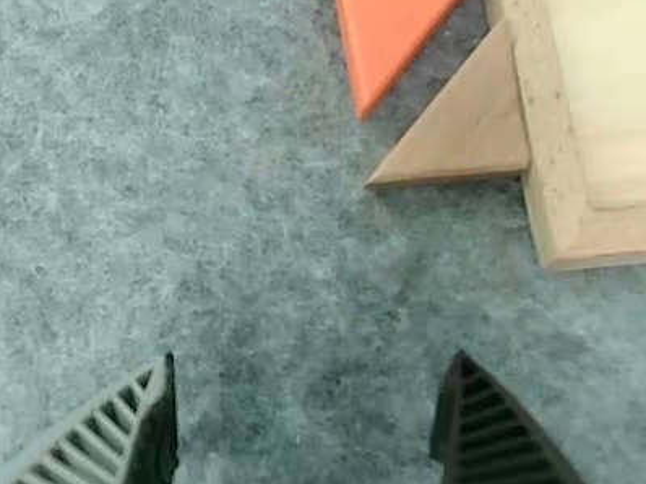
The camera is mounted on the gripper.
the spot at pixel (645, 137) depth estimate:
15.3 cm
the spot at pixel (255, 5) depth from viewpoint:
15.9 cm
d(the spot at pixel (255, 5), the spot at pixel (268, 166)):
3.7 cm
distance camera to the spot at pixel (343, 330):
13.9 cm
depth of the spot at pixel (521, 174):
15.2 cm
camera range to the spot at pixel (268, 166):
14.8 cm
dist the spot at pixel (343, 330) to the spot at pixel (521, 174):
4.7 cm
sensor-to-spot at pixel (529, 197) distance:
15.0 cm
